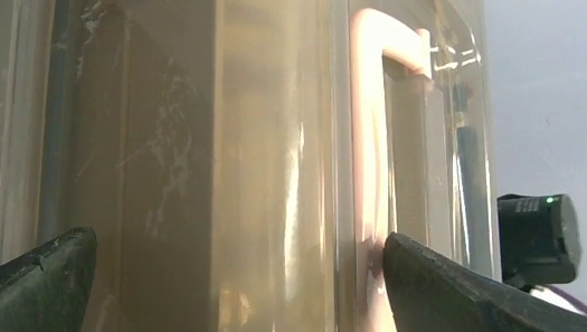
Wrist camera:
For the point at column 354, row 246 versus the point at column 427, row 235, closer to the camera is the point at column 354, row 246.
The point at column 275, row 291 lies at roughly 5 inches from the camera.
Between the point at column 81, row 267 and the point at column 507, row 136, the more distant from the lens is the point at column 507, row 136.
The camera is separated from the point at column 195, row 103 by 5 inches.
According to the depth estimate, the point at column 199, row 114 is 5 inches from the camera.
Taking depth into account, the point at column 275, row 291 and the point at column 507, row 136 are 30 inches apart.
